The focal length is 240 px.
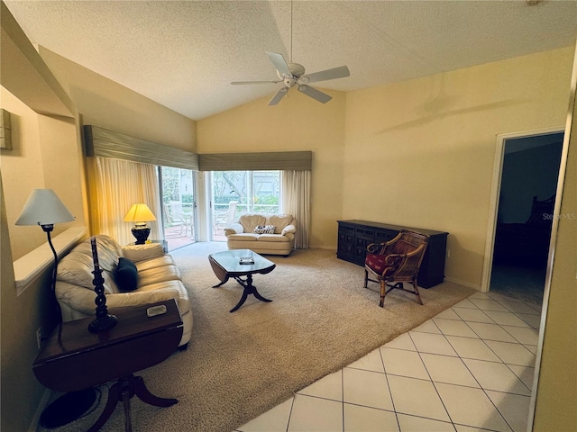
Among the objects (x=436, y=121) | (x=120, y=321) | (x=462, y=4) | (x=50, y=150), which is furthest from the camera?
(x=436, y=121)

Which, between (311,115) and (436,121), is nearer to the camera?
(436,121)

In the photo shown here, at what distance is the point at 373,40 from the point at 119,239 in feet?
14.8

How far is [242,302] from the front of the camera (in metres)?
2.76

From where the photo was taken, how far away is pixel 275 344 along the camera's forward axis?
83.7 inches

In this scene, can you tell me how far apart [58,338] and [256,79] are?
4.40 metres

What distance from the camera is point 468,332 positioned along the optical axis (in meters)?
2.32

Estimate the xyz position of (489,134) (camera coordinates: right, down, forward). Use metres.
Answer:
(2.64, -1.07, 3.12)

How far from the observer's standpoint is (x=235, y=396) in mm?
1592

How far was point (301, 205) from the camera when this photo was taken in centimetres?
537

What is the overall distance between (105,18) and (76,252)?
7.63 feet

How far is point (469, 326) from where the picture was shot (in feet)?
7.97

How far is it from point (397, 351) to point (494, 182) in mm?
2593

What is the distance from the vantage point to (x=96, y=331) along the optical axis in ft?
4.44

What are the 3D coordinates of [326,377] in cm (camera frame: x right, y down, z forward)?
(28, 120, 176)

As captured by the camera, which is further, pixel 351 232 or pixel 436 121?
pixel 351 232

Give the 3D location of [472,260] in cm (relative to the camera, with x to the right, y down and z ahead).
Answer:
(258, 63, 333)

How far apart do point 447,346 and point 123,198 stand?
14.8 feet

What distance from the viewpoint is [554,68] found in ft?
8.54

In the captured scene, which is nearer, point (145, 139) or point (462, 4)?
point (462, 4)

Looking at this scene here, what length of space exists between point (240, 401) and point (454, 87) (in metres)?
4.47

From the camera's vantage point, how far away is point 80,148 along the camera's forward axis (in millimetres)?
3014

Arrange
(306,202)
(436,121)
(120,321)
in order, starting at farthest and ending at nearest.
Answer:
(306,202), (436,121), (120,321)
